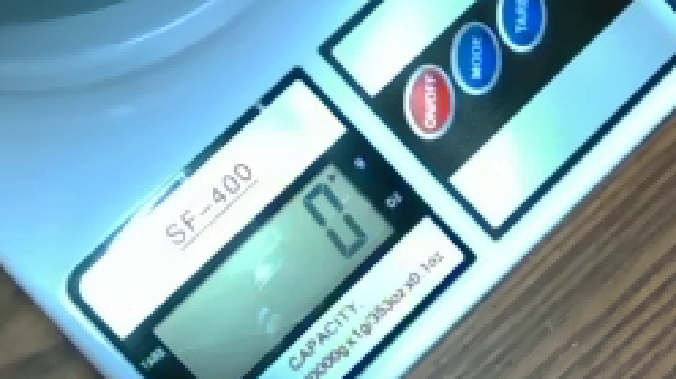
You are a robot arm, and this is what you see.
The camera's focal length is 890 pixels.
Q: Along whichever side is longest, how long is the display near (325, 233)?
1. 29 mm 2. 51 mm
A: 2
Q: width of the display near (325, 233)? In millimeters, please.
A: 20 mm
Q: Compute the norm of the vector from the display near (325, 233) to the white scale near (260, 156).
1. 96 mm 2. 45 mm 3. 205 mm 4. 21 mm
A: 4
Q: Quick one: depth of the white scale near (260, 156)?
1. 184 mm 2. 548 mm 3. 106 mm 4. 317 mm
A: 1
Q: From where this photo was taken, how far away is the display near (325, 233)?
1. 122 mm 2. 80 mm 3. 279 mm 4. 184 mm
A: 4
